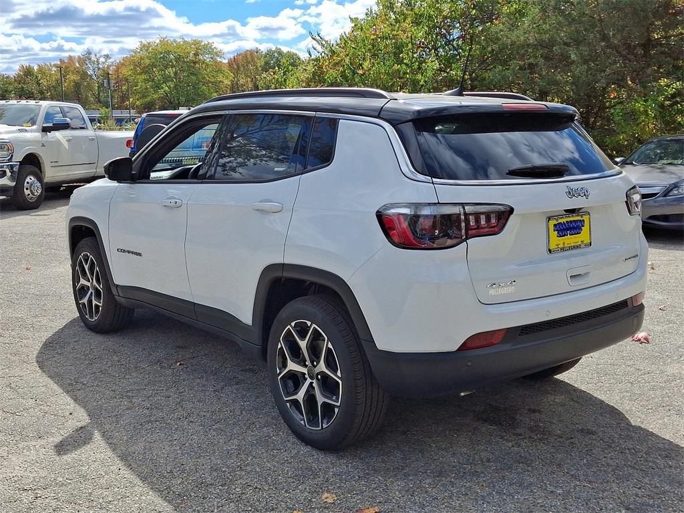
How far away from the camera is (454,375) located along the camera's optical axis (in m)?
3.29

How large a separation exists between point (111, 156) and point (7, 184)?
289 centimetres

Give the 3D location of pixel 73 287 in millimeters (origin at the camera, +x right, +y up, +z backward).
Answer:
(-2231, -258, -6051)

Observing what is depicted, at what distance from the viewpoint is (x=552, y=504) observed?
320 centimetres

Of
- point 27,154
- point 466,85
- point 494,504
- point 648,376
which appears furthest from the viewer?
point 466,85

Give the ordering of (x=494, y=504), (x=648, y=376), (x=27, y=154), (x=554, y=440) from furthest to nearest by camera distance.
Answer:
1. (x=27, y=154)
2. (x=648, y=376)
3. (x=554, y=440)
4. (x=494, y=504)

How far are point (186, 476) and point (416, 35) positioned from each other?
1618 cm

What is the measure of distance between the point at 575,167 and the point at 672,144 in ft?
28.1

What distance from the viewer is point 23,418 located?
423 cm

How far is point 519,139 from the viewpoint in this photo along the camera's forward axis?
3.64 metres

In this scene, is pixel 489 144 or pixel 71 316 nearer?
pixel 489 144

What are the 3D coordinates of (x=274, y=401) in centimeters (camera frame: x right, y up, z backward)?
(-38, -81, -407)

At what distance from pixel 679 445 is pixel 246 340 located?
7.87 ft

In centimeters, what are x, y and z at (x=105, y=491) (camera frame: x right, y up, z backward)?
(-110, -109, -338)

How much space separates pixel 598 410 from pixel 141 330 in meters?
3.61

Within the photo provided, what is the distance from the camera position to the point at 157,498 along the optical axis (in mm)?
3307

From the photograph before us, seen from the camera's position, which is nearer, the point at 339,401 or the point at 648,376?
the point at 339,401

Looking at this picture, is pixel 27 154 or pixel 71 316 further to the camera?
pixel 27 154

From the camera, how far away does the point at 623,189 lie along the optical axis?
12.5ft

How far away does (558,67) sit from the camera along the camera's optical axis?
53.3ft

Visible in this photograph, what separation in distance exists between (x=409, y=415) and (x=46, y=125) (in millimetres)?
12429

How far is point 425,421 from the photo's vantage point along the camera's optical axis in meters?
4.13

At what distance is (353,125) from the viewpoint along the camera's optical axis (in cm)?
365
